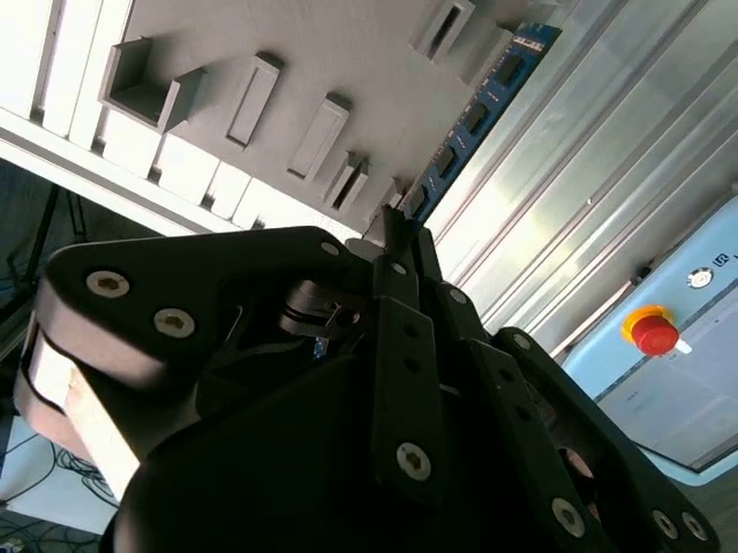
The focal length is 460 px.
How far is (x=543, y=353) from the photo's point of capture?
0.126 metres

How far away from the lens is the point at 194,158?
31.2 cm

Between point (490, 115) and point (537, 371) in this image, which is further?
point (490, 115)

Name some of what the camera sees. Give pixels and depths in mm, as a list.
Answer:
- tray [288,58]: 270 mm
- ram [477,110]: 154 mm
- red button [656,335]: 325 mm

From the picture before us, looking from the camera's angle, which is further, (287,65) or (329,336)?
(287,65)

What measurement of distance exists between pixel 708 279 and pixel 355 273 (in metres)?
0.315

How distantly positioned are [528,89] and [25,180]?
131.6 centimetres

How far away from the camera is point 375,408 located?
73mm

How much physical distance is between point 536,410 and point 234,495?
6.1 centimetres

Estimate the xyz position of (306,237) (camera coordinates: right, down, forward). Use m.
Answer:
(-0.016, -0.009, 0.117)

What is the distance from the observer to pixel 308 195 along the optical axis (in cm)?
31.7

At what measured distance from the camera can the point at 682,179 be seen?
1.038ft

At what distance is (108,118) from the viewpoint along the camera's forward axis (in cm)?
30.0

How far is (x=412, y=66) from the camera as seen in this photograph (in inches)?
10.73

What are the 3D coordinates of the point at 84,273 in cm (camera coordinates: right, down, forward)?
(-4.6, 0.0, 7.4)

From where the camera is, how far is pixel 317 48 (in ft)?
0.878

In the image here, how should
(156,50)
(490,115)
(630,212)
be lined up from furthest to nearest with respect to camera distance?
(630,212)
(156,50)
(490,115)

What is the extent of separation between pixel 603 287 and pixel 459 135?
26.5 centimetres
